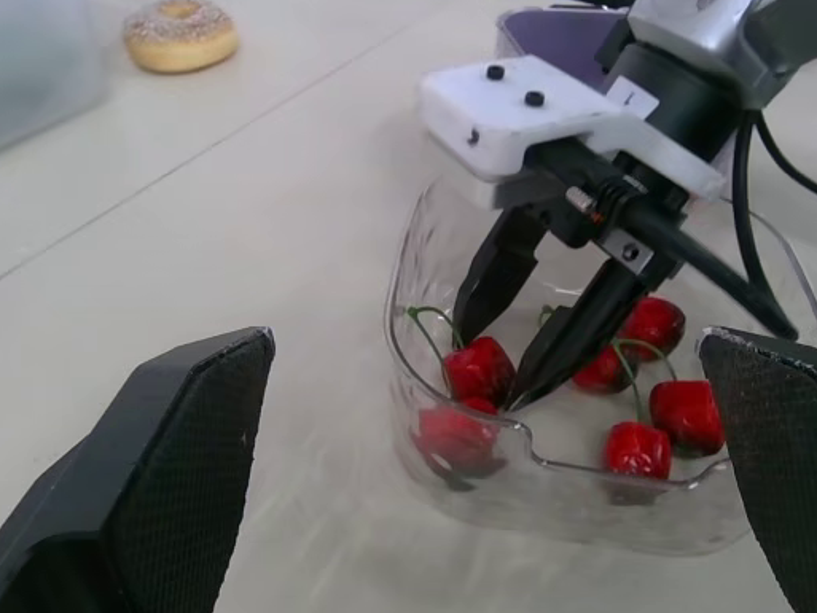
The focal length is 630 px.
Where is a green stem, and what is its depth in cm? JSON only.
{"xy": [631, 341], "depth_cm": 28.3}
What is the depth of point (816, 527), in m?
0.072
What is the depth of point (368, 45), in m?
0.547
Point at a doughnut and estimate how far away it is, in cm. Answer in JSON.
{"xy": [182, 34], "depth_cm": 47.3}
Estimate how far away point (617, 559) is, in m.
0.224
